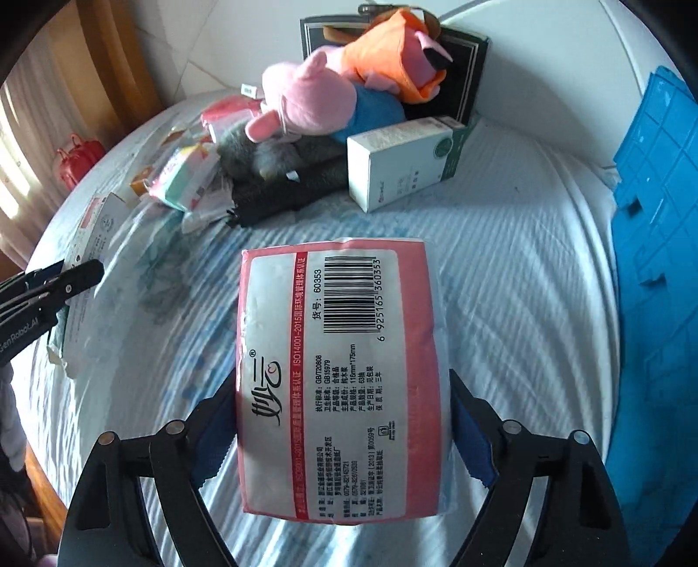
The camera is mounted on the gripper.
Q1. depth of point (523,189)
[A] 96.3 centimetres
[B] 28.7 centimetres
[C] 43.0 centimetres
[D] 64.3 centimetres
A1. B

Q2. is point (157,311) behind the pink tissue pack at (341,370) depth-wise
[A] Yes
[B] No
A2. A

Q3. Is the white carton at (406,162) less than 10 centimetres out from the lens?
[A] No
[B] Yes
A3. A

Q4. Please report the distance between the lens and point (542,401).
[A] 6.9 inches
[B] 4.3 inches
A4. A

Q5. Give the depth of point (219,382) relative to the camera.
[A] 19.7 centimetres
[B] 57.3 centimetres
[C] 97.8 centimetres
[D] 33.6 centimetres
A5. A

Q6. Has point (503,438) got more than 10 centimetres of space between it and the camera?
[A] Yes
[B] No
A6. B

